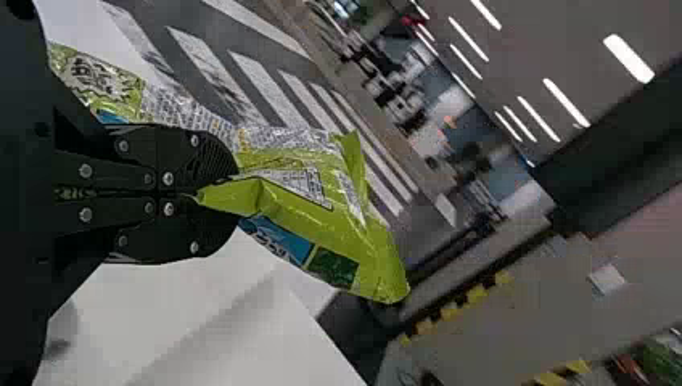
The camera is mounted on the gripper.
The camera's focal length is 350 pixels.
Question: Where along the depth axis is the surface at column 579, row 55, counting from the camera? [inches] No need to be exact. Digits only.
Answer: 156

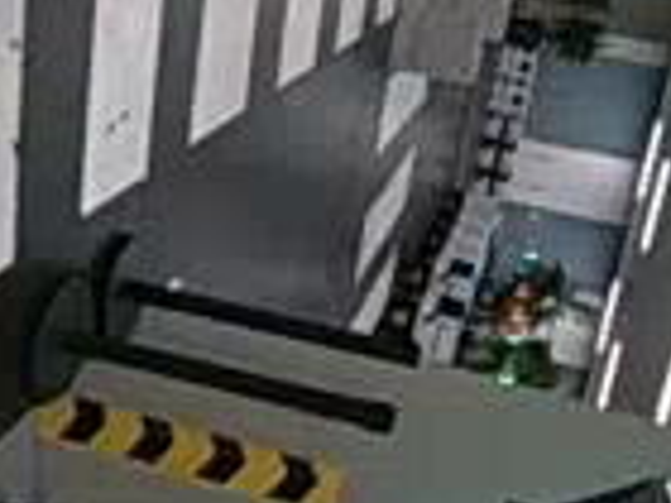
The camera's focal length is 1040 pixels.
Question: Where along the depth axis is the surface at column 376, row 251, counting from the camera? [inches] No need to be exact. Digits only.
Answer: 317

